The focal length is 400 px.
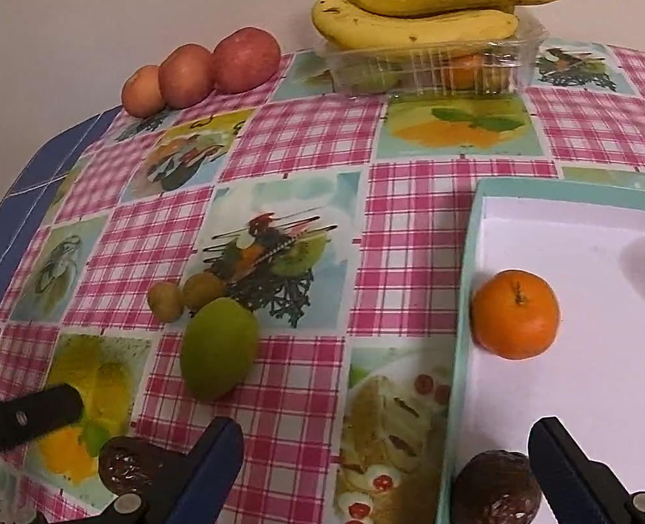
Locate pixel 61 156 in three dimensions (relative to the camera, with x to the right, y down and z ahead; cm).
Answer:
(-43.2, -18.5, 53.4)

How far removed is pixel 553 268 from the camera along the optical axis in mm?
181

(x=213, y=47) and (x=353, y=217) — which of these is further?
(x=213, y=47)

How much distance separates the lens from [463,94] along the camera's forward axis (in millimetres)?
298

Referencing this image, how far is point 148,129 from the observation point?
0.439 m

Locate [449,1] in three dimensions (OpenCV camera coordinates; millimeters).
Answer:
(95, -225, 272)

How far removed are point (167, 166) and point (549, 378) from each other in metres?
0.352

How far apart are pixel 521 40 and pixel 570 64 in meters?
0.123

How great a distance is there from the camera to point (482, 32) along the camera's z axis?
0.257 metres

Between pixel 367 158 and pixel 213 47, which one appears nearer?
pixel 367 158

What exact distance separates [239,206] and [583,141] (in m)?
0.250

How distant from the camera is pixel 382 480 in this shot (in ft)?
0.497

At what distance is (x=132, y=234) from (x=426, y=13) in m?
0.311

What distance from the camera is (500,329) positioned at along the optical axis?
0.481 ft

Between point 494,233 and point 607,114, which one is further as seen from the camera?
point 607,114

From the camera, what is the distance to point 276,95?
0.390m

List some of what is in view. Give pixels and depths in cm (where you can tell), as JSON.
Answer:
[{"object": "clear tub", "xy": [431, 64]}, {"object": "shallow teal box", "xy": [631, 196], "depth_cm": 16.7}]

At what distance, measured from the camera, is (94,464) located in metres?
0.196
